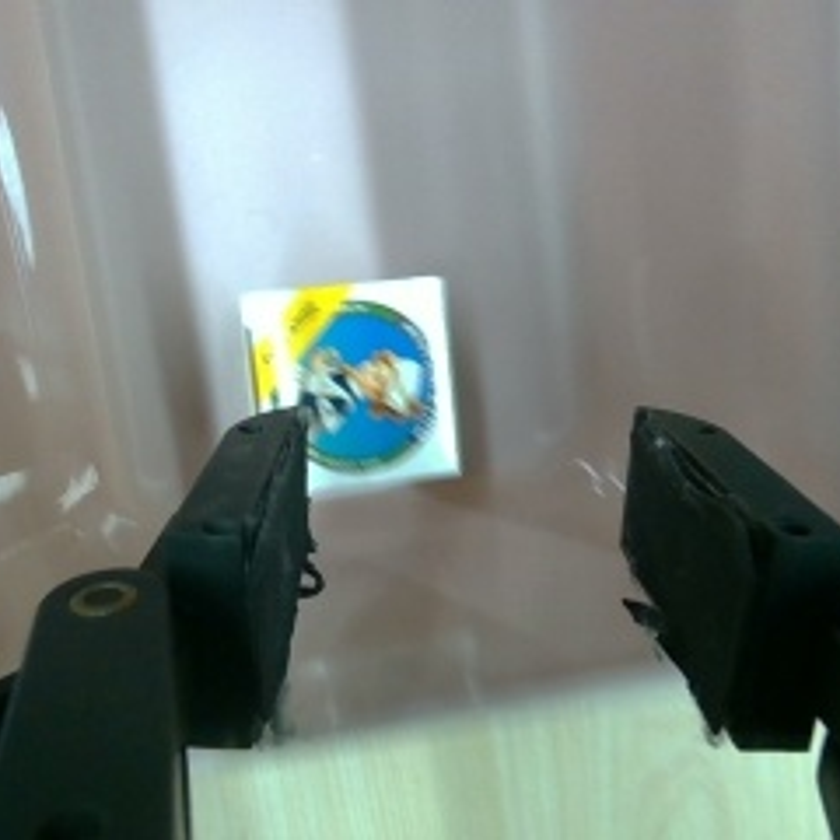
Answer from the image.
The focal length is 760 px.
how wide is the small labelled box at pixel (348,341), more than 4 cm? Yes.
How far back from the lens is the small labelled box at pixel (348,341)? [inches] 8.5
